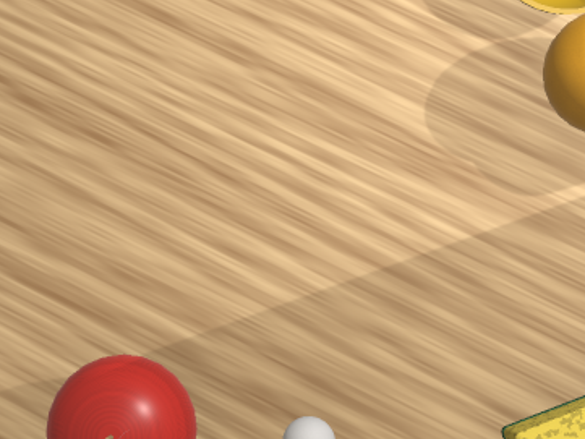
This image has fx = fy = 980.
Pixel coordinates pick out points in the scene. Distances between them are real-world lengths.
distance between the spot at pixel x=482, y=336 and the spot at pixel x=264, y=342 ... 11.9 cm.
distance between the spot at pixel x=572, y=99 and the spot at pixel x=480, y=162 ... 6.5 cm.
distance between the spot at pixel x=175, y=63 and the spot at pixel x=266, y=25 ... 5.7 cm.
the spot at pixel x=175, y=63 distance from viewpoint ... 56.0 cm.
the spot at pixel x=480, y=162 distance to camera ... 55.7 cm.
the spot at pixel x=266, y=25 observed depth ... 56.4 cm.
